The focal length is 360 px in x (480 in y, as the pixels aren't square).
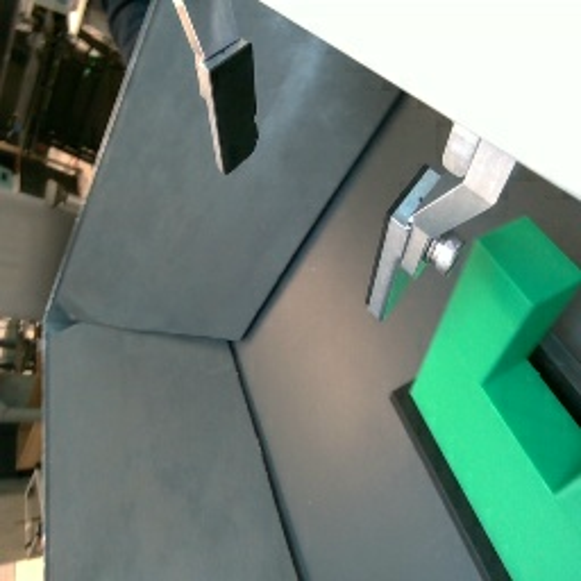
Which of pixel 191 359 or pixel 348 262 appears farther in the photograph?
pixel 191 359

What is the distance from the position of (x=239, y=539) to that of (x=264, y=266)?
18.8 cm

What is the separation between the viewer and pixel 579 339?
192mm

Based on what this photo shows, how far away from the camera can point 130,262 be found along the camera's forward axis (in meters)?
0.393

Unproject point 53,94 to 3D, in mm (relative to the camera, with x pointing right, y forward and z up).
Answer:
(-1845, 2802, 1177)

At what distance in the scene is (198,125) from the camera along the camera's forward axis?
0.334m

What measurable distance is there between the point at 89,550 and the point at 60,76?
3222 mm

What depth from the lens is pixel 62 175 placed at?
10.075ft

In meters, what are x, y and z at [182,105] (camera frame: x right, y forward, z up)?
(-0.096, 0.332, 0.131)

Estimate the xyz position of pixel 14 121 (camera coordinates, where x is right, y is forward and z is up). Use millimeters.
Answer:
(-2140, 2786, 1007)

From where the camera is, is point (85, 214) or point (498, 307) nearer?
point (498, 307)

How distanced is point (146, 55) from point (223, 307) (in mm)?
196

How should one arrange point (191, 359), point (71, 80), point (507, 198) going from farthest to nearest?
point (71, 80) > point (191, 359) > point (507, 198)

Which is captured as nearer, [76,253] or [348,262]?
[348,262]

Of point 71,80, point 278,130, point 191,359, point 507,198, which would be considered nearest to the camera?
point 507,198

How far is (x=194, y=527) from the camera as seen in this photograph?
31.3 cm

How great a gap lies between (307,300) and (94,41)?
111.80 inches

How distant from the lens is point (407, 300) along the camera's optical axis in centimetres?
26.5

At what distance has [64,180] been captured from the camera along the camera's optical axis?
10.101 ft

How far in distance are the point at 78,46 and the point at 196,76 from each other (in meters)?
3.019

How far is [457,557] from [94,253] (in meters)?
0.404

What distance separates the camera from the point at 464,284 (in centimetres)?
16.1

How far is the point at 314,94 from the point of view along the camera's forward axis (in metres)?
0.302
